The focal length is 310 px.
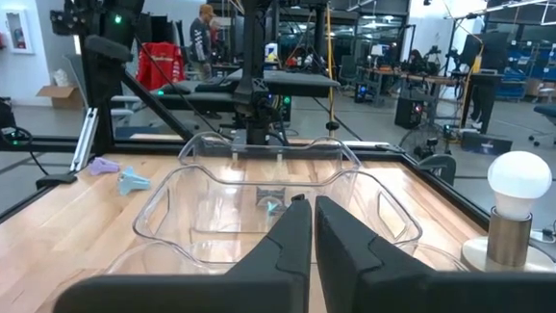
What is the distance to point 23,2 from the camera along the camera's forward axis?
3.510m

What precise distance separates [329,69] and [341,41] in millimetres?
3579

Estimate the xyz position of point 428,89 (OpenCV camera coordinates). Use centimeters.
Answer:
(183.0, -81.7, 371.8)

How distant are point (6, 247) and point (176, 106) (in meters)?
0.818

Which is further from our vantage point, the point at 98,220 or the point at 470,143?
the point at 470,143

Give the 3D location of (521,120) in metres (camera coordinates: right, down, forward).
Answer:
(3.151, -0.459, 3.905)

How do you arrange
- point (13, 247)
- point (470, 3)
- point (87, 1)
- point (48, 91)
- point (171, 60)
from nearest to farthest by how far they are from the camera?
point (13, 247), point (87, 1), point (171, 60), point (48, 91), point (470, 3)

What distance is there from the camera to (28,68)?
369.7 cm

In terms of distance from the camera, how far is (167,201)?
1.149ft

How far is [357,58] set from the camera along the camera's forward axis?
4728 mm

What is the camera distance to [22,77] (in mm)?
3717

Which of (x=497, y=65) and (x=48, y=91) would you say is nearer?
(x=497, y=65)

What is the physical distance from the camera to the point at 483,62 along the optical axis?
11.336ft

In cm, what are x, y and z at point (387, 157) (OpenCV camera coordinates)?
(27.8, 0.3, 78.4)

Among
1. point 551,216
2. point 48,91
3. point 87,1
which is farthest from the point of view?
point 48,91

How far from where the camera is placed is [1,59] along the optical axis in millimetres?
3648

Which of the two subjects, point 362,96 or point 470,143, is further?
point 362,96

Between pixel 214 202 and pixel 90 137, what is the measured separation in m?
0.391

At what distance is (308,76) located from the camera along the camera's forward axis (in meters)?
1.310

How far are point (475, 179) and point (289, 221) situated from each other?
304.2 cm

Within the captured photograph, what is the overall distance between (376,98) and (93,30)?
4.665 meters

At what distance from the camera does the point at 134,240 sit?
16.71 inches

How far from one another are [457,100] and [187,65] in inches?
122.64
